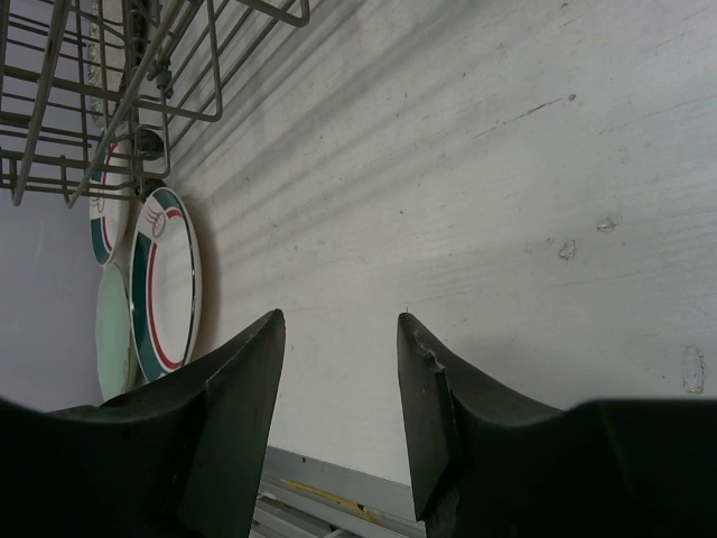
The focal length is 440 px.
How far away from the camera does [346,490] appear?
0.875 feet

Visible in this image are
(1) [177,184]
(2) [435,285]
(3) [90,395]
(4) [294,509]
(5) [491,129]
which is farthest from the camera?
(3) [90,395]

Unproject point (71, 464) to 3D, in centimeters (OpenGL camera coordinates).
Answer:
(-3.0, -2.0, -4.5)

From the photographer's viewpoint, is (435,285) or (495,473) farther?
(435,285)

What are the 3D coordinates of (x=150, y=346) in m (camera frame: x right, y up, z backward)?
(-0.230, -0.078, -0.481)

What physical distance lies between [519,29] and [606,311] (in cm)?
11.3

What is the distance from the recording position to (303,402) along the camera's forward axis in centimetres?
28.3

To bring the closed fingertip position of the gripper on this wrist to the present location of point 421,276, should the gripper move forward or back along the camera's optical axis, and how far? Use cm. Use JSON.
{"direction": "forward", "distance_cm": 5.9}

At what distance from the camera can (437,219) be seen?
20.1 centimetres

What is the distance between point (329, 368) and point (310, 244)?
7.7 cm

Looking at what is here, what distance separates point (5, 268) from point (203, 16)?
535mm

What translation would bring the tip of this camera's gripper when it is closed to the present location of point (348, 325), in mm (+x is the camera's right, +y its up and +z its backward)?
(1, -12, -99)

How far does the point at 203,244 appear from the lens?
40.9cm

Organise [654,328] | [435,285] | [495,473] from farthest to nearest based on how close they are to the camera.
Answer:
[435,285] → [654,328] → [495,473]

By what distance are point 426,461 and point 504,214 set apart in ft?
0.38

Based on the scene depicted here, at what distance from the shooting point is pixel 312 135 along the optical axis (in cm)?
27.8

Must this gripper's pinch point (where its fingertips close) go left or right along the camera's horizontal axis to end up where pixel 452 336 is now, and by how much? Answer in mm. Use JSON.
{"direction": "right", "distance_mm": 48}

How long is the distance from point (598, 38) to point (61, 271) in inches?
31.98

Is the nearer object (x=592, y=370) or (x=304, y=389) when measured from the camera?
(x=592, y=370)

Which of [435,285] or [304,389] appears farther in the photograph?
[304,389]

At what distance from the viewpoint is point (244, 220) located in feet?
1.14

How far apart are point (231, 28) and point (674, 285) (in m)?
0.37

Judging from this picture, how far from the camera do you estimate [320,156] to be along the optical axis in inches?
10.66

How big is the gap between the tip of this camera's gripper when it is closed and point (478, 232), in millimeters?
75

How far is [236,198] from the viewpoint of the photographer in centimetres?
35.7

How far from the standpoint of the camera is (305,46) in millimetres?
285

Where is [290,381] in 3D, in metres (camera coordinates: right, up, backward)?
(-0.046, -0.071, -0.293)
